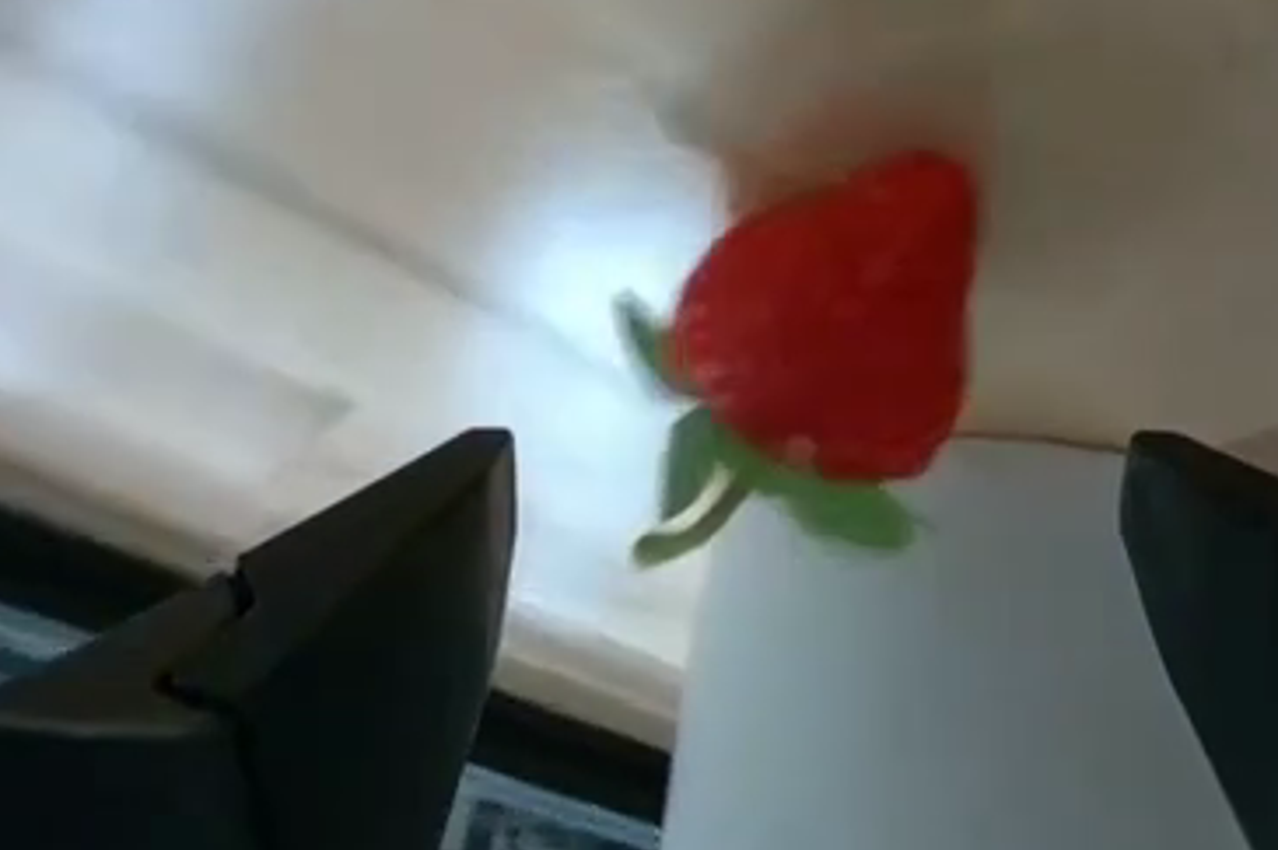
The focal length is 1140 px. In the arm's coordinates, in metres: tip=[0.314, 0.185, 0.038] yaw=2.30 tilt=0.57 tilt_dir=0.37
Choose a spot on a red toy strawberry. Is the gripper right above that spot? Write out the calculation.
Red toy strawberry: at (817, 341)
Spot straight below the gripper: (836, 423)
Offset right in the picture ≈ -0.003 m
Offset up in the picture ≈ 0.007 m
Picture right, in the arm's axes = (cos(yaw), sin(yaw)) = (cos(2.30), sin(2.30)) = (-0.666, 0.746)
Picture up, in the arm's axes = (-sin(yaw), cos(yaw)) = (-0.746, -0.666)
Move = offset right × picture right + offset up × picture up = -0.003 × (-0.666, 0.746) + 0.007 × (-0.746, -0.666) = (-0.003, -0.007) m
New position = tip + move = (0.314, 0.185) + (-0.003, -0.007) = (0.311, 0.178) m
Distance to move = √((-0.003)² + (-0.007)²) = 0.008 m
Lined up (within 0.02 m)? 0.008 < 0.02, so yes
